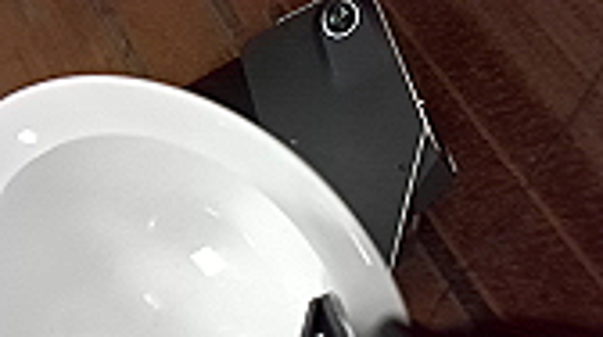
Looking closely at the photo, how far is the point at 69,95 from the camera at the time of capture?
0.13m

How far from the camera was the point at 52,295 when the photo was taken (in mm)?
154

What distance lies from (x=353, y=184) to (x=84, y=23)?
3.587 feet

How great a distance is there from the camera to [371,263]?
12.2 cm

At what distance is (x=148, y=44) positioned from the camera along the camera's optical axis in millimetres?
946

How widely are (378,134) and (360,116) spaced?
0.04 meters

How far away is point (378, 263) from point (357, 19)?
0.40 m

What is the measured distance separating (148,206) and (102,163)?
0.03m

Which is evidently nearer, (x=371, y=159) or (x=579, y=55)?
(x=371, y=159)

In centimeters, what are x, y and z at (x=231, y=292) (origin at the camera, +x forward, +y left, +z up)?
(16.5, 3.5, -6.3)

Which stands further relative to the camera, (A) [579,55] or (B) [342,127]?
(A) [579,55]

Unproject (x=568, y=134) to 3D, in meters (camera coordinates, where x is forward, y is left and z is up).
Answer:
(0.602, -0.498, 0.063)

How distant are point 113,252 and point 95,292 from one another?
21 mm

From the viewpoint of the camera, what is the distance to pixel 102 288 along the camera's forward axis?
0.534 feet

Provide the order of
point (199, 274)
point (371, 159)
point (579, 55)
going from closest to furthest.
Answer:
point (199, 274)
point (371, 159)
point (579, 55)

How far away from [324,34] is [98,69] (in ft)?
2.90

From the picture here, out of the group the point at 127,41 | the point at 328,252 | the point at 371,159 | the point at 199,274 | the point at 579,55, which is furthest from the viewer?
the point at 127,41

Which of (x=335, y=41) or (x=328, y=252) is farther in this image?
(x=335, y=41)

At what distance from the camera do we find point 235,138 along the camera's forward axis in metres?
0.13

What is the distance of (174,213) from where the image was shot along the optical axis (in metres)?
0.16

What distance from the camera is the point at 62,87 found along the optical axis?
0.435 feet

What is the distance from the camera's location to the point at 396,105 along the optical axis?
0.42 metres

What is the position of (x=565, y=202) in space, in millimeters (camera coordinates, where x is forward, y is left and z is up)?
(605, -495, -64)
